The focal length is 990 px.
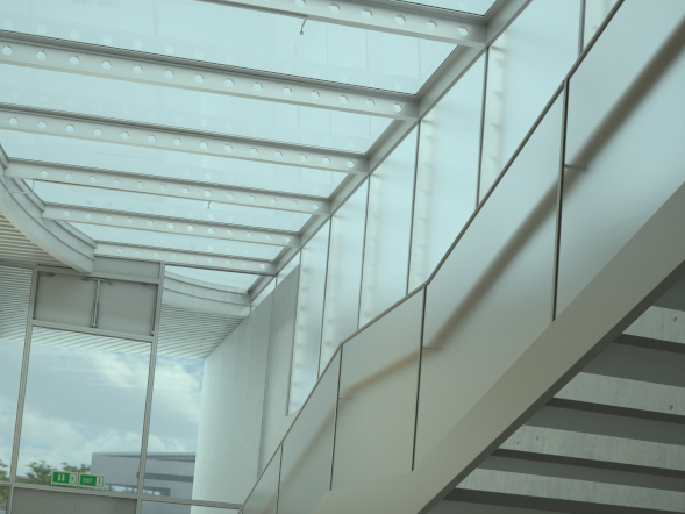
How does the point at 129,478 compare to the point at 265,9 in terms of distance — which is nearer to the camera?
the point at 265,9

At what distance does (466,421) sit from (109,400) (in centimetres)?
1249

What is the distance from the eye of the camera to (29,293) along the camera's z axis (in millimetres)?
16102

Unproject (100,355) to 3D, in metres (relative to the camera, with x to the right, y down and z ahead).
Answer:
(-3.94, 1.59, 16.14)

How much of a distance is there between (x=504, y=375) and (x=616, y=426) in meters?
0.61

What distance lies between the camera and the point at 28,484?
49.8 ft

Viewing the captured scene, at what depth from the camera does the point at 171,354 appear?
16.5 meters

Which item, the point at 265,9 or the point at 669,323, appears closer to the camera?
the point at 669,323

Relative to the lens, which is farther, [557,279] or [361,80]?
[361,80]

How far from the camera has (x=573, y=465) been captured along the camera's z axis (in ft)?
14.6

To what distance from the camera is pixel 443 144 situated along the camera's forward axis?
10217 millimetres

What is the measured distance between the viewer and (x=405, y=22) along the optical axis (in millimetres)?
9345

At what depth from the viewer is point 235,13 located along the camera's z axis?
952 centimetres

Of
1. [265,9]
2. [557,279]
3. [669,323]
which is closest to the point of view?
[557,279]

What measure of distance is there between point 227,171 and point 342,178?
150cm

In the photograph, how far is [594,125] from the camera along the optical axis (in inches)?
150

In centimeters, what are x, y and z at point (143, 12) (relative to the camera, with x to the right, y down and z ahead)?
(-178, -211, 953)

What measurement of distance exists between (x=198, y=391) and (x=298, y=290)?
256cm

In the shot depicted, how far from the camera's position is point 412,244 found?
10.6 metres

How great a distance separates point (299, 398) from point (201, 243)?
353cm

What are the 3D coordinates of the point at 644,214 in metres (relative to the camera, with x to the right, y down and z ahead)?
(0.99, -0.13, 3.35)

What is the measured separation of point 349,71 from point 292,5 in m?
1.61

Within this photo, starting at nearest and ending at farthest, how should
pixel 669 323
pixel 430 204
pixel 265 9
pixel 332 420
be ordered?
pixel 669 323, pixel 332 420, pixel 265 9, pixel 430 204
